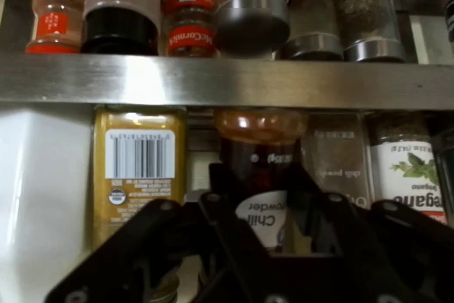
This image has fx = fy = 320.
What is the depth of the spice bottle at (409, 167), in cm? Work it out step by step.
Real size ≈ 3.5 cm
Edge pixels: (373, 174), (434, 164)
Size in the image = √((434 − 373)² + (174 − 164)²) = 62 px
Distance = focal length × real size ÷ size in the image = 320 × 3.5 ÷ 62 = 18.1 cm
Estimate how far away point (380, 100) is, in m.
0.158
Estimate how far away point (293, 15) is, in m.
0.220
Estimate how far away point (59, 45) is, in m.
0.188
